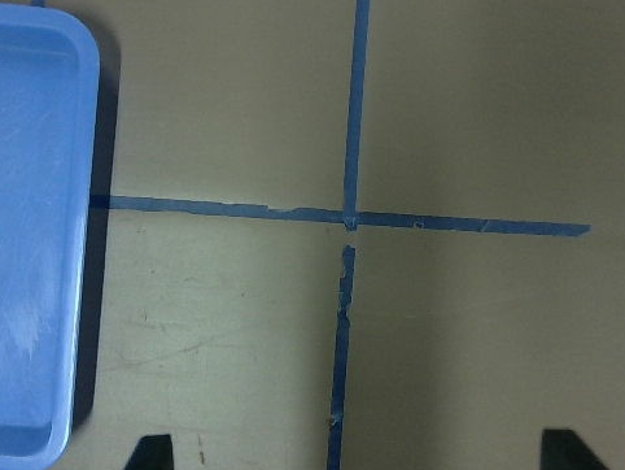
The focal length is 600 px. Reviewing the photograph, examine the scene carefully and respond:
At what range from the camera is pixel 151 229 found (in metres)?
0.454

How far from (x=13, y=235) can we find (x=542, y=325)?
0.410 m

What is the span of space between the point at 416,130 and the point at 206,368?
0.243 meters

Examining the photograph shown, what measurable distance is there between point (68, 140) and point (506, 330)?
36.3 cm

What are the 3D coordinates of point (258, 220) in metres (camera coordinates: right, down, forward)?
(-0.041, -0.011, 0.456)

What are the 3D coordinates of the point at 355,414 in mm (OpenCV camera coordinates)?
(34, 140, 471)

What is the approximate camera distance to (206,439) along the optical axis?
470 millimetres

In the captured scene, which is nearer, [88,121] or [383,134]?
[88,121]

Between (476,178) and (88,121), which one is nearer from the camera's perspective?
(88,121)

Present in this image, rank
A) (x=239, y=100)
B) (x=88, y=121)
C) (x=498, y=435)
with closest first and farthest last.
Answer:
(x=88, y=121) < (x=239, y=100) < (x=498, y=435)

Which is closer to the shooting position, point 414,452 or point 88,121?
point 88,121

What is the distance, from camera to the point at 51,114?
0.442 metres

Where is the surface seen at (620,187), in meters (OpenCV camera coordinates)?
(0.237, -0.036, 0.462)

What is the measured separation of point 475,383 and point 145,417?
0.258 metres

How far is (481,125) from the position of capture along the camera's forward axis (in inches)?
17.88

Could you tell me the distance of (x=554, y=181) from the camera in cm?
46.0

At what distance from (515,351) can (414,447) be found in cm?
10.9

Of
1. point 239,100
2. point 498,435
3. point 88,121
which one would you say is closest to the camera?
point 88,121

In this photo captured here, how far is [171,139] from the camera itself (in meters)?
0.449

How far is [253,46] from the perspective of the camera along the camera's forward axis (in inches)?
17.48

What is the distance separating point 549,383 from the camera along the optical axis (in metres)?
0.474

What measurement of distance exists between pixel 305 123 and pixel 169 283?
0.524 ft

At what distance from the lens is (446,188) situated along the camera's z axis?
458mm
